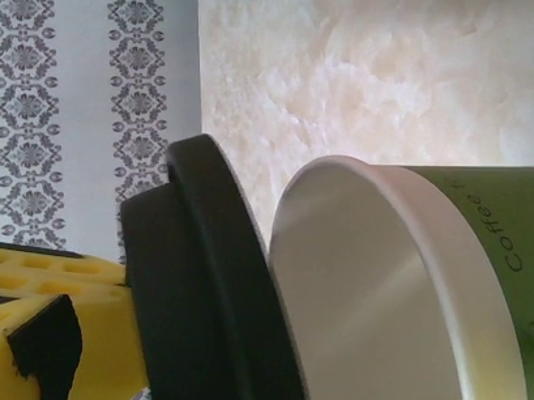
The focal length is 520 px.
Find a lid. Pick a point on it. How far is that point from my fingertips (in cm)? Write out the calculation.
Where the fingertips would meet: at (317, 320), depth ≈ 9.3 cm
Lid: at (222, 367), depth ≈ 7.2 cm
Forward = object depth − fingertip depth = 7.2 − 9.3 = -2.1 cm
Right of the fingertips ≈ -1.4 cm
Down from the fingertips ≈ -0.1 cm
Distance = √(forward² + right² + down²) = √((-2.1)² + (-1.4)² + (-0.1)²) = 2.5 cm
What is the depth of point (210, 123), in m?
0.631
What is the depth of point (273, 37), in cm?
43.4
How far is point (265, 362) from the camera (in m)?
0.071
